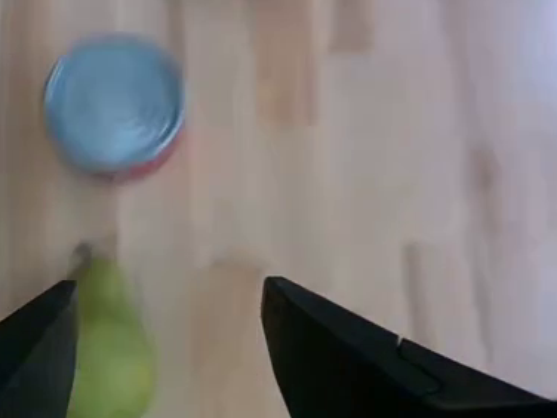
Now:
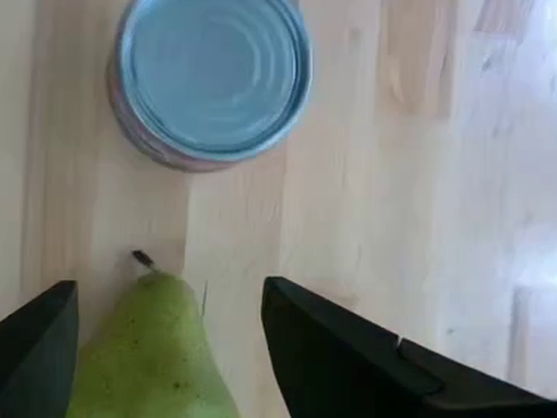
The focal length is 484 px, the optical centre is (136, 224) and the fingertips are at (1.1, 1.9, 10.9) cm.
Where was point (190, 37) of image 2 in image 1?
[93, 89]
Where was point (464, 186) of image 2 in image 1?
[340, 169]
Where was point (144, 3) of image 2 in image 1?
[57, 72]
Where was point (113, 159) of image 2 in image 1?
[58, 182]
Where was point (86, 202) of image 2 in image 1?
[41, 213]
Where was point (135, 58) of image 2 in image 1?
[57, 109]
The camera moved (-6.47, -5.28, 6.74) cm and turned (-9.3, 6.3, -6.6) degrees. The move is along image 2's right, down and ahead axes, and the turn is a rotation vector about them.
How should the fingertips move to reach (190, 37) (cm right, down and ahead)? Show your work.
Match in image 1: (93, 89)
Lens distortion: small
Without the rotation = (93, 89) rotated by (9.3, -6.3, 6.6) degrees = (56, -11)
Shift in x = 56 - 190 = -134 px
Pixels from centre = 56 - 136 = -80 px
Depth = (focal length * move right - pixels from centre * move ahead) / shift = (484 * (-6.47) - (-80) * 6.74) / (-134) = (-3131.48 - (-539.2)) / (-134) = -2592.28 / (-134) = 19.3 cm
Right of the camera = (x - centre x) * depth / focal length = (190 - 136) * 19.3 / 484 = 2.2 cm
Down from the camera = (y - centre y) * depth / focal length = (37 - 224) * 19.3 / 484 = -7.5 cm
Offset = (right, down, depth) - fingertips = (2.2, -7.5, 19.3) - (1.1, 1.9, 10.9) = (1.1, -9.4, 8.4) cm
Between the fingers? no
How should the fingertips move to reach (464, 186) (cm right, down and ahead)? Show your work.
Match in image 1: (340, 169)
Lens distortion: small
Without the rotation = (340, 169) rotated by (9.3, -6.3, 6.6) degrees = (294, 112)
Shift in x = 294 - 464 = -170 px
Pixels from centre = 294 - 136 = 158 px
Depth = (focal length * move right - pixels from centre * move ahead) / shift = (484 * (-6.47) - 158 * 6.74) / (-170) = (-3131.48 - 1064.92) / (-170) = -4196.4 / (-170) = 24.7 cm
Right of the camera ~ 17.0 cm
Down from the camera ~ -2.0 cm
Offset = (right, down, depth) - fingertips = (17.0, -2.0, 24.7) - (1.1, 1.9, 10.9) = (15.9, -3.9, 13.8) cm
Between the fingers? no
